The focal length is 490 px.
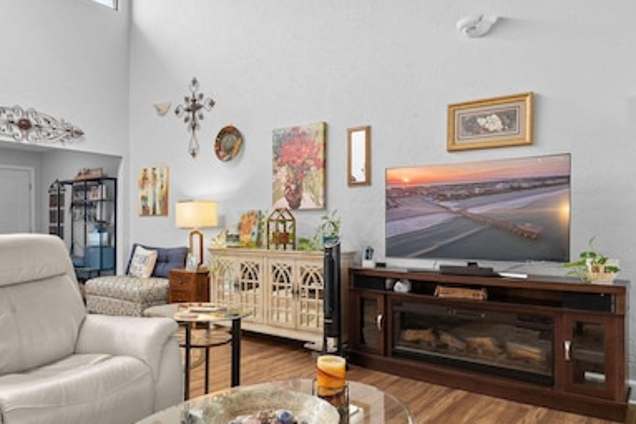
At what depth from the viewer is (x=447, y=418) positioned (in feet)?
9.14

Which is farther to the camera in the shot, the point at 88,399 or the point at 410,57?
the point at 410,57

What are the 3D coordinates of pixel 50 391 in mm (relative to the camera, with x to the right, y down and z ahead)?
(-954, 639, 1620)

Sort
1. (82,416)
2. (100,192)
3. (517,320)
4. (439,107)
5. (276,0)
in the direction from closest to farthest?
(82,416), (517,320), (439,107), (276,0), (100,192)

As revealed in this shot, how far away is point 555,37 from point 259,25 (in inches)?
108

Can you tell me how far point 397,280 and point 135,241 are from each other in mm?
3974

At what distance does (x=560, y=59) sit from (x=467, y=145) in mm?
765

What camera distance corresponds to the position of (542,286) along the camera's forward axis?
9.87 ft

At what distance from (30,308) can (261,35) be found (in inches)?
148

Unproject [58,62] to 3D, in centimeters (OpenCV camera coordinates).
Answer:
(-310, -178, 557)

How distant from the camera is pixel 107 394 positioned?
5.83ft

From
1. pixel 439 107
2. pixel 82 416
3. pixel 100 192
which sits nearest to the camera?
pixel 82 416

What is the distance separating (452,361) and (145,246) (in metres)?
3.89

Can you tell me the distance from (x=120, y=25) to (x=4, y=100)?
6.28 feet

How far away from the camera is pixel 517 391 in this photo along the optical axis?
10.2 feet

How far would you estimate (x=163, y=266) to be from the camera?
538 cm

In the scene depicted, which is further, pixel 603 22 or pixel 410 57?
pixel 410 57

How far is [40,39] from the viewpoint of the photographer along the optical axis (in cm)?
540

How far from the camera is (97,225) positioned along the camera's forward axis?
6730 millimetres

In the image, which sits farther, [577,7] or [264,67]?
[264,67]

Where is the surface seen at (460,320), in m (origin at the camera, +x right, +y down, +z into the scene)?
(0.91, 0.71, 3.32)

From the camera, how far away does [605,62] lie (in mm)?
3324

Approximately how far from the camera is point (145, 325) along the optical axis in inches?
84.3
